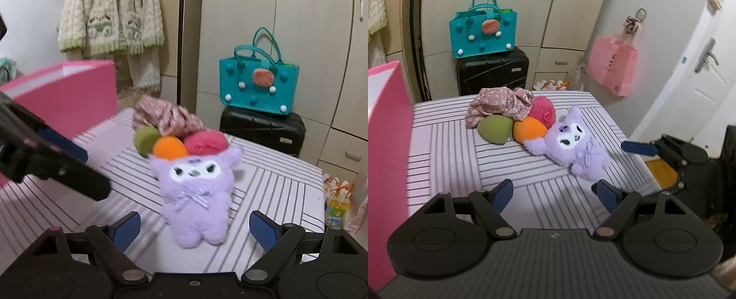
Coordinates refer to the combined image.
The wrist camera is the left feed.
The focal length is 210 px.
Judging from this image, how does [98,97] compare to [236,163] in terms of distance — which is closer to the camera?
[236,163]

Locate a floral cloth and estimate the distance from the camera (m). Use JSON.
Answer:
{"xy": [167, 116], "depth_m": 0.255}

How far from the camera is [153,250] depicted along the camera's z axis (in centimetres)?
16.2

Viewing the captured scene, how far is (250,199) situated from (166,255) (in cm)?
11.1

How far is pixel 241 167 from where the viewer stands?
0.27 m

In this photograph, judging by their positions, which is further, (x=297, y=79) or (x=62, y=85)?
(x=297, y=79)

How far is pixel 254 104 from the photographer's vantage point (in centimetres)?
77.5

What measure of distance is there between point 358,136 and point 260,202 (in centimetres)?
90.2

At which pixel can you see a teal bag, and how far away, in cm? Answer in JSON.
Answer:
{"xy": [259, 85], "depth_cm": 73.0}

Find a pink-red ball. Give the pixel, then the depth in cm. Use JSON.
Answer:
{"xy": [205, 142], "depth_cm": 25.2}

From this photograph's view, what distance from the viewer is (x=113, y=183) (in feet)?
0.76

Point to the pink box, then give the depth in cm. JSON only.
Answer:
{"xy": [69, 99], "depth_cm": 29.2}

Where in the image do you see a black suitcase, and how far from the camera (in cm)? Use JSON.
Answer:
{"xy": [261, 128], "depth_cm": 74.9}

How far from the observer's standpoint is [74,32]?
0.71 meters

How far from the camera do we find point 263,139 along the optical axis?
763 mm

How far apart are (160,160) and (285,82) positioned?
25.47 inches

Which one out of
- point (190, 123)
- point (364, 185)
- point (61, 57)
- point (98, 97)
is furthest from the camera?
point (61, 57)

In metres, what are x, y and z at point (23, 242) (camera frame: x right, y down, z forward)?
(-0.164, 0.088, 0.147)

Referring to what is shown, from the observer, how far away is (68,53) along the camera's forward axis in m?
0.79

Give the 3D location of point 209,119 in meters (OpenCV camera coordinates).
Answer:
(0.136, -0.156, 1.091)

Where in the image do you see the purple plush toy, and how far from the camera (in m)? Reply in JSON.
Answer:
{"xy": [195, 195], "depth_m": 0.177}

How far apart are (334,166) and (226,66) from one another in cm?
72.5

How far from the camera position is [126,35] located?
2.991 feet
